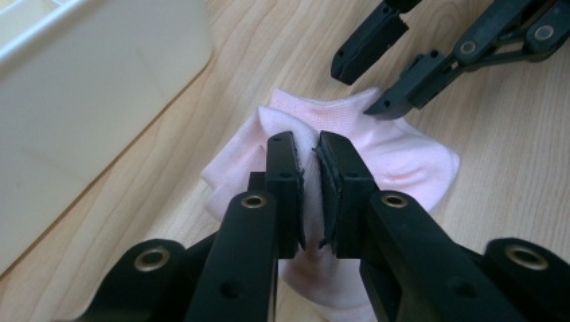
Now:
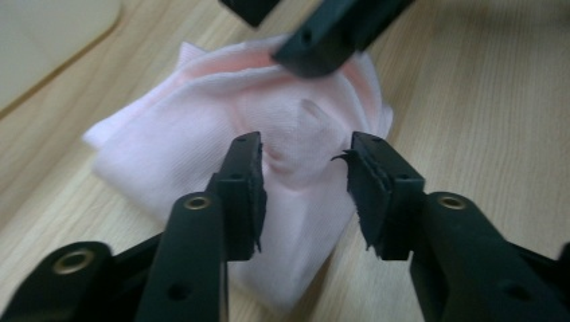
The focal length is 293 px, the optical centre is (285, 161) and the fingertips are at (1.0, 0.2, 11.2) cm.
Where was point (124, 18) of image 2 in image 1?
[214, 56]
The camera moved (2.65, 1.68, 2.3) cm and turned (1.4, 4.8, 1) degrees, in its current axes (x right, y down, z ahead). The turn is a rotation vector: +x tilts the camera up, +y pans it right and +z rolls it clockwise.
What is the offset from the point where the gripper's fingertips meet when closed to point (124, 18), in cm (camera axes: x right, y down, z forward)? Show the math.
Match in image 1: (214, 56)
Lens distortion: small
With the camera's turn undone = (214, 56) rotated by (-1.4, -4.8, -1) degrees = (186, 63)
Shift in x = 186 - 124 = 62 px
Pixels from centre = 186 - 285 = -99 px
Depth = (focal length × move right - pixels from centre × move ahead) / shift = (293 × 2.65 - (-99) × 2.3) / 62 = (776.45 - (-227.7)) / 62 = 1004.15 / 62 = 16.2 cm
Right of the camera ≈ -9.0 cm
Down from the camera ≈ -8.0 cm
From the fingertips = (right, down, depth) - fingertips = (-9.0, -8.0, 16.2) - (1.0, 0.2, 11.2) = (-10.0, -8.2, 5.0) cm
If I closed now, would that point be between the fingertips? no
